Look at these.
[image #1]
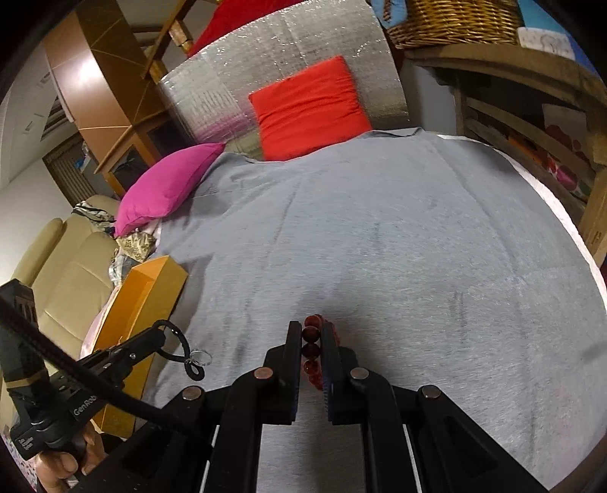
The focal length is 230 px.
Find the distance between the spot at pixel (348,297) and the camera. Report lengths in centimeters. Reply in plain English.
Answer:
The distance from the camera to the spot at pixel (348,297) is 26.5 centimetres.
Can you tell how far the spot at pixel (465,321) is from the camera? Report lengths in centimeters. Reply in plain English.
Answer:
The distance between the lens and the spot at pixel (465,321) is 19.1 centimetres.
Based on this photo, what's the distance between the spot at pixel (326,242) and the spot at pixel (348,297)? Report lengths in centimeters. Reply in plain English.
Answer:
Taking depth into account, the spot at pixel (326,242) and the spot at pixel (348,297) are 10.3 centimetres apart.
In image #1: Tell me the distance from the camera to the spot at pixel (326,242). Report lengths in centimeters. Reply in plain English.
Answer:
The spot at pixel (326,242) sits 33.8 centimetres from the camera.
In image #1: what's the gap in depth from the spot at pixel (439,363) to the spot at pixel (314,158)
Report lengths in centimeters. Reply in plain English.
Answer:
The front-to-back separation from the spot at pixel (439,363) back to the spot at pixel (314,158) is 42.3 centimetres.
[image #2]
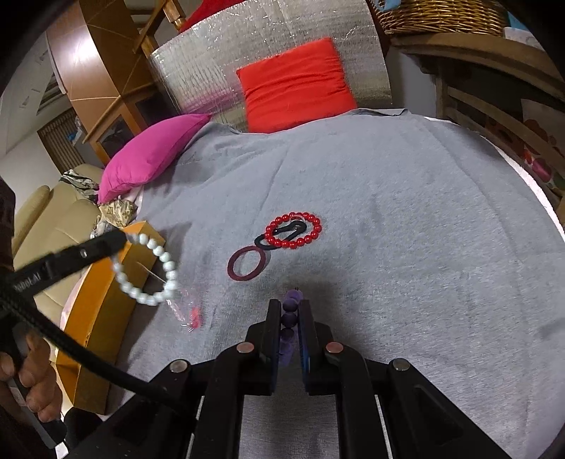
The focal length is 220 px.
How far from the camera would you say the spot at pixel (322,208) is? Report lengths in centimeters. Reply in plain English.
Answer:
Relative to the camera, the spot at pixel (322,208) sits at a depth of 28.4 centimetres.
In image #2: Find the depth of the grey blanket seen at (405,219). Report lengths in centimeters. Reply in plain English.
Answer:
The grey blanket seen at (405,219) has a depth from the camera of 22.9 centimetres.
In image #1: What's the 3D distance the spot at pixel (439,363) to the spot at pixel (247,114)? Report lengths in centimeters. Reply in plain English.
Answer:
A straight line from the spot at pixel (439,363) to the spot at pixel (247,114) would be 109.1 centimetres long.
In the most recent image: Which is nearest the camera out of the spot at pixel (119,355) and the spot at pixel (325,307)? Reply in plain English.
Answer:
Between the spot at pixel (119,355) and the spot at pixel (325,307), the lens is nearest to the spot at pixel (325,307).
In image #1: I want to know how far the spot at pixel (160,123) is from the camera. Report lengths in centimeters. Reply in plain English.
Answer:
The depth of the spot at pixel (160,123) is 79.7 centimetres.
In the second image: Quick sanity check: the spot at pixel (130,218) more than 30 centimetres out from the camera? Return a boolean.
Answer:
True
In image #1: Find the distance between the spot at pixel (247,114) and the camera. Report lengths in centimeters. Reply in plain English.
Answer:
The range from the camera to the spot at pixel (247,114) is 84.8 centimetres.
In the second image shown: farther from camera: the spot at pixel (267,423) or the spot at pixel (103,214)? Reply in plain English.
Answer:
As for the spot at pixel (267,423) and the spot at pixel (103,214), the farther away is the spot at pixel (103,214).
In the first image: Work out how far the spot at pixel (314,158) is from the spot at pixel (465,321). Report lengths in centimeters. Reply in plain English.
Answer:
As the crow flies, the spot at pixel (314,158) to the spot at pixel (465,321) is 56.1 centimetres.
